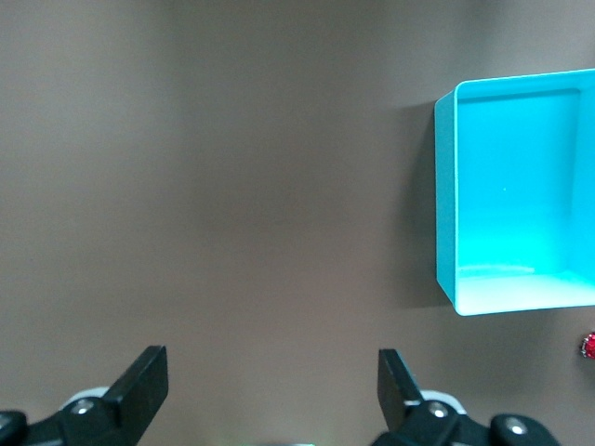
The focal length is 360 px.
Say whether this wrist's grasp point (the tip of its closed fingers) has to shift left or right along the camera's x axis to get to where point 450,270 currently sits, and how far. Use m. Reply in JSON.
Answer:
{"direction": "right", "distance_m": 0.233}

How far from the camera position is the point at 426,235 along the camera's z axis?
594 millimetres

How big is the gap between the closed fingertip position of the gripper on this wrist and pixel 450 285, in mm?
436

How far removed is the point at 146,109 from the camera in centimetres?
55.2

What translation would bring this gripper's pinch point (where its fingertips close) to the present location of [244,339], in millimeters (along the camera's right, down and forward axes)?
(-86, 143, 472)

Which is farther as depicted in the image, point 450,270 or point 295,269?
point 295,269

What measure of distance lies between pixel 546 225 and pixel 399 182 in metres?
0.257

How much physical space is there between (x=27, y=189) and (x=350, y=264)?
54.2 cm

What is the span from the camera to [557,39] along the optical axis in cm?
53.1

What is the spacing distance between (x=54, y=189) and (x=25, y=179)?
47mm

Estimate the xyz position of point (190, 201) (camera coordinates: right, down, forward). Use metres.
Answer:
(-0.178, -0.039, 0.582)

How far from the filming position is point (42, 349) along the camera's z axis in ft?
2.105

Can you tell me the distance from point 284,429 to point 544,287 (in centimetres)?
51.9

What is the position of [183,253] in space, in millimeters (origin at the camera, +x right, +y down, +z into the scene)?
(-194, 47, 601)

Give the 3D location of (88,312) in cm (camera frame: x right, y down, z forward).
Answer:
(-37.0, 15.4, 62.5)

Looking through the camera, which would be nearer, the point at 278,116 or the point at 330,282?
the point at 278,116

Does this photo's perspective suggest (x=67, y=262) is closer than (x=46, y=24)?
No

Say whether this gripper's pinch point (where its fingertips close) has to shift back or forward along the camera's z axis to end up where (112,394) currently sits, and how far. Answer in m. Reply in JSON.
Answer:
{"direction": "back", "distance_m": 0.050}

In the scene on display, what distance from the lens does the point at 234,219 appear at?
58.9cm

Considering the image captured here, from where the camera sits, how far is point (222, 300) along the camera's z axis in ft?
2.032

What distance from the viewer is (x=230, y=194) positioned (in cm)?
57.9

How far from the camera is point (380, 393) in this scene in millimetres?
142

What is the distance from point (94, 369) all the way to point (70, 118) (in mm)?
441

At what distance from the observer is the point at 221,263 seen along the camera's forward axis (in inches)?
23.80

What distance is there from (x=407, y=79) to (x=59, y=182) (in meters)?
0.575
